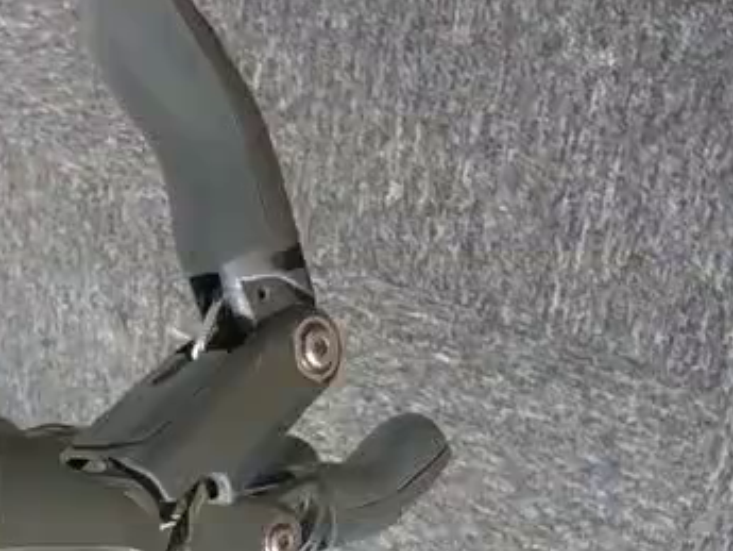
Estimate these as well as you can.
Of the spot at <483, 71> and the spot at <100, 164>, the more remote from the camera is the spot at <100, 164>.
Comparing the spot at <151, 207> with the spot at <727, 35>, the nearer to the camera is the spot at <727, 35>.
From the viewpoint of this photo, the spot at <627, 488> is 0.689 metres away.
The Euclidean distance from the spot at <100, 164> to the spot at <727, 35> measures 0.581 metres.
In camera coordinates, the spot at <615, 503> has a depth of 0.697 metres.
The direct distance between the spot at <627, 488> and the spot at <496, 37> works out to 0.336 metres.
The scene depth at the spot at <496, 37> is 0.648 metres.
